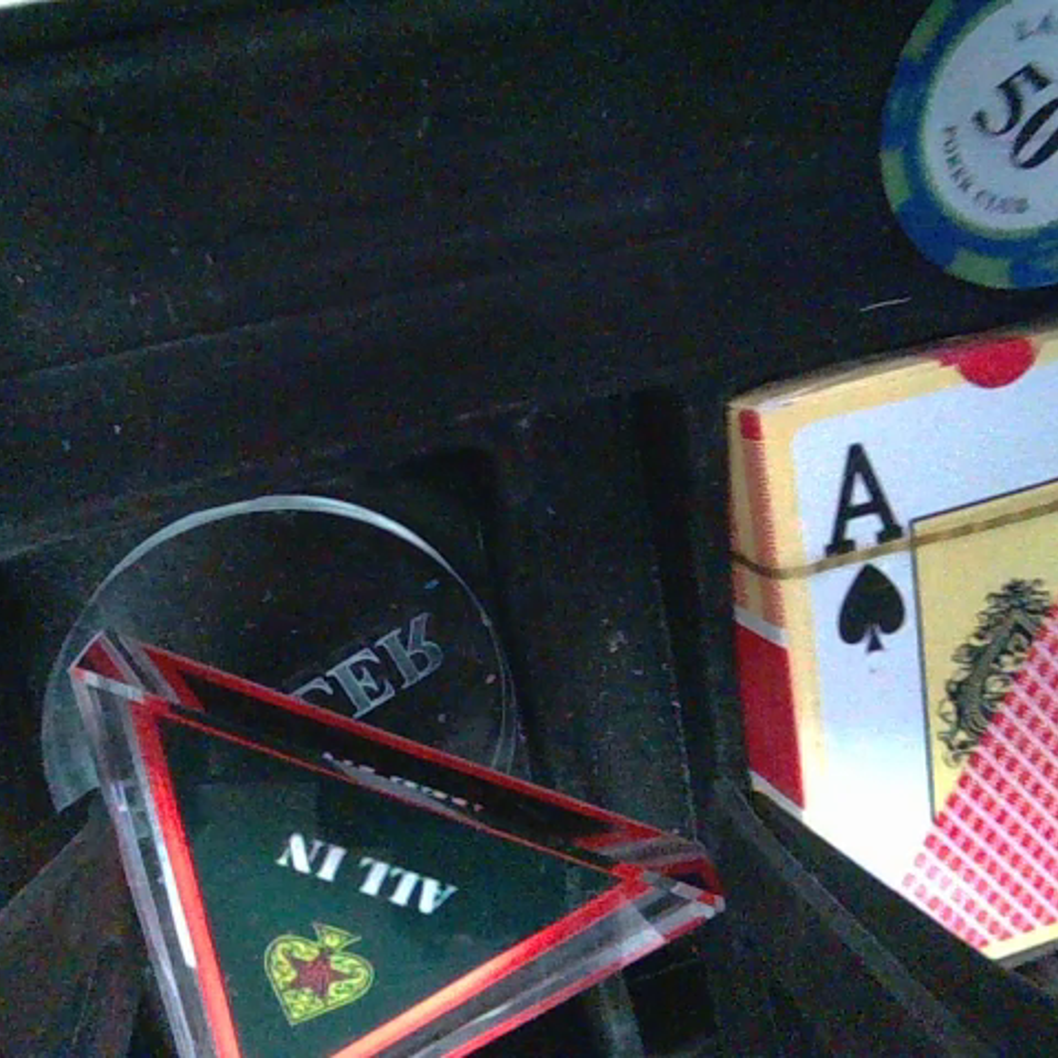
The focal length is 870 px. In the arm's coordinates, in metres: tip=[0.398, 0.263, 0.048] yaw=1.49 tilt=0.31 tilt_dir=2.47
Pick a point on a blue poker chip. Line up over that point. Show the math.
Blue poker chip: pixel (1010, 133)
Going straight down, the gripper lands at: (425, 833)
Error right in the picture ≈ 0.073 m
Error up in the picture ≈ 0.079 m
Picture right, in the arm's axes = (cos(yaw), sin(yaw)) = (cos(1.49), sin(1.49)) = (0.081, 0.997)
Picture up, in the arm's axes = (-sin(yaw), cos(yaw)) = (-0.997, 0.081)
Move = error right · picture right + error up · picture up = 0.073 · (0.081, 0.997) + 0.079 · (-0.997, 0.081) = (-0.073, 0.079) m
Target = tip + move = (0.398, 0.263) + (-0.073, 0.079) = (0.325, 0.342) m
Distance to move = √((-0.073)² + 0.079²) = 0.108 m
Lined up to begin with (within 0.02 m)? 0.108 ≥ 0.02, so no
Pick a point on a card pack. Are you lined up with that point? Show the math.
Card pack: pixel (944, 706)
Going straight down, the gripper lands at: (425, 833)
Error right in the picture ≈ 0.073 m
Error up in the picture ≈ 0.006 m
Picture right, in the arm's axes = (cos(yaw), sin(yaw)) = (cos(1.49), sin(1.49)) = (0.081, 0.997)
Picture up, in the arm's axes = (-sin(yaw), cos(yaw)) = (-0.997, 0.081)
Move = error right · picture right + error up · picture up = 0.073 · (0.081, 0.997) + 0.006 · (-0.997, 0.081) = (0.000, 0.073) m
Target = tip + move = (0.398, 0.263) + (0.000, 0.073) = (0.398, 0.336) m
Distance to move = √(0.000² + 0.073²) = 0.073 m
Lined up (within 0.02 m)? 0.073 ≥ 0.02, so no
